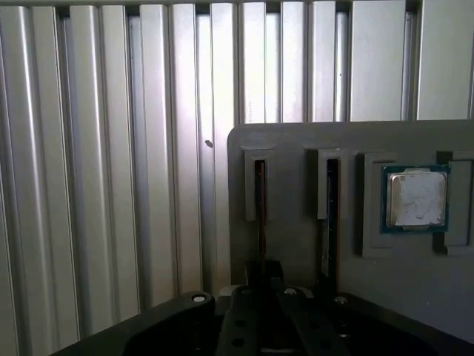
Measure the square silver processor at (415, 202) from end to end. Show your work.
True size ~ 3.3 cm
Edge pixels: (415, 229), (417, 169)
Size in the image = sqrt((417 - 415)**2 + (229 - 169)**2) = 60 px
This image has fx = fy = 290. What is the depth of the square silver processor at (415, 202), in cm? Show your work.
Depth = focal length * true size / size in the image = 290 * 3.3 / 60 = 15.9 cm
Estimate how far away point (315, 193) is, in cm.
16.5
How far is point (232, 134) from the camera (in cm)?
16.5
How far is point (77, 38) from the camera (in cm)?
16.6
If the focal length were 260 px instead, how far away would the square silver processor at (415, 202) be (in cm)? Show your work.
Depth = focal length * true size / size in the image = 260 * 3.3 / 60 = 14.3 cm
